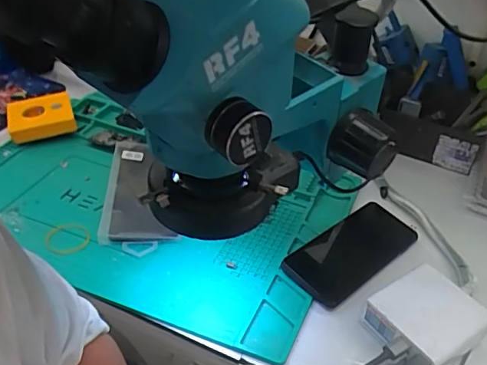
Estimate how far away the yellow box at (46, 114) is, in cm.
66.6
